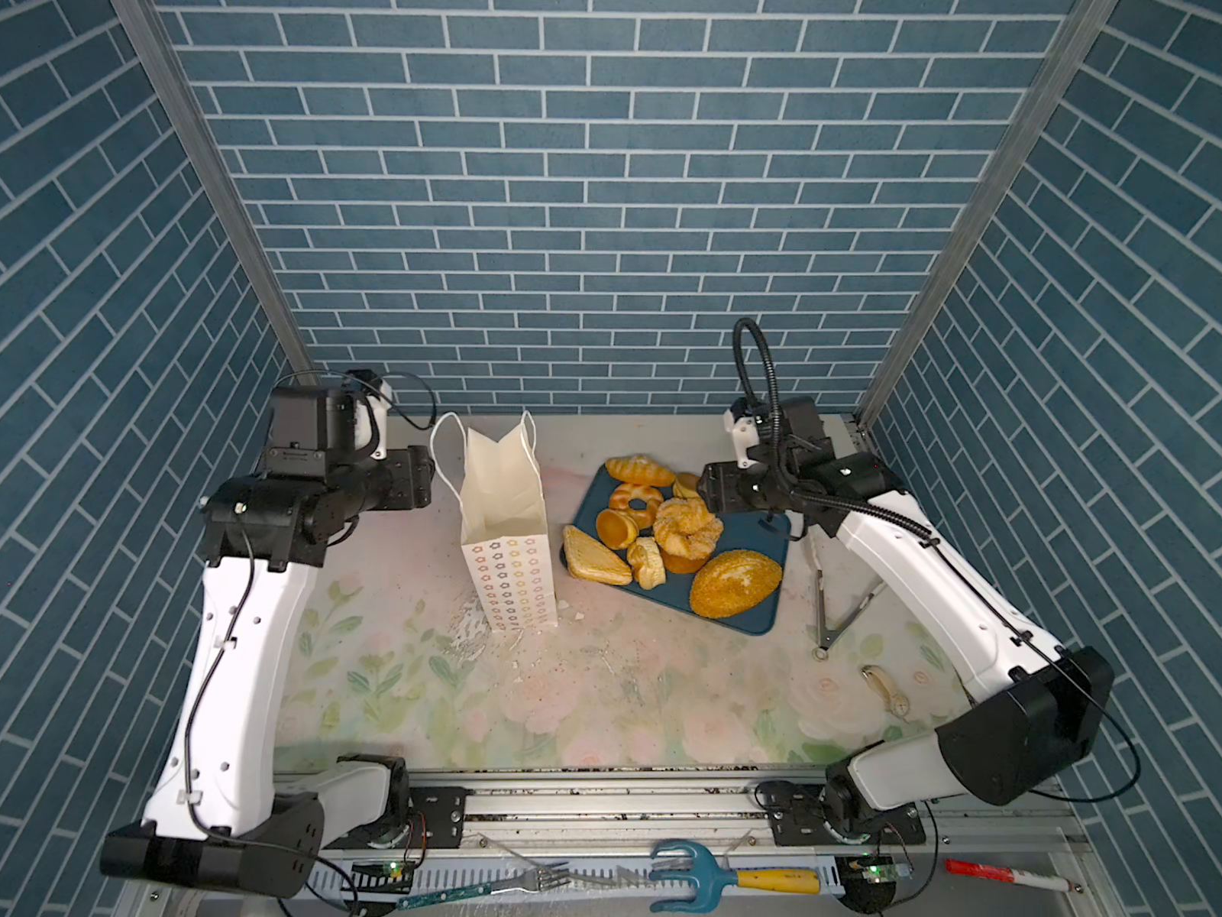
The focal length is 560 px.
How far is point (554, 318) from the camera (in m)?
1.092
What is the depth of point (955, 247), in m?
0.959
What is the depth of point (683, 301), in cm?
106.1
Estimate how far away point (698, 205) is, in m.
0.926
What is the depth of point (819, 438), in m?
0.605
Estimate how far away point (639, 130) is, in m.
0.835
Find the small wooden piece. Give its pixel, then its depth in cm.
(895, 703), 83.4 cm
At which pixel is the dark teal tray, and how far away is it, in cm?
(771, 539), 103.3 cm
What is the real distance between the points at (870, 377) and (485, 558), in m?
0.935
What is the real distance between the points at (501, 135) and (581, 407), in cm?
58.2
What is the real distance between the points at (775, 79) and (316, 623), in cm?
108.3
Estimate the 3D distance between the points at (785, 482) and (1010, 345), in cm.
57.7
